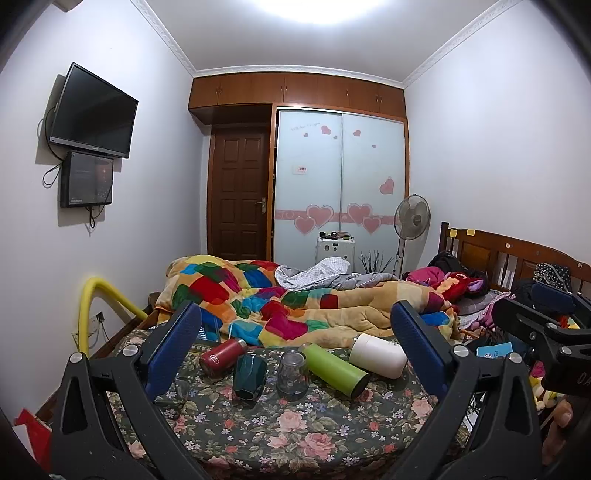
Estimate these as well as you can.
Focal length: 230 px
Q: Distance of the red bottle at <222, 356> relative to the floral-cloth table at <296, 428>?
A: Estimated: 0.233 m.
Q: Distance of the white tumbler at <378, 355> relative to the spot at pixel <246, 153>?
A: Estimated: 2.882 m.
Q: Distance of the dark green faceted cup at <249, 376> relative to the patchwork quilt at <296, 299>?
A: Estimated: 0.644 m.
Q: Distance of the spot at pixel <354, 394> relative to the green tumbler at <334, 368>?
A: Estimated: 0.074 m.
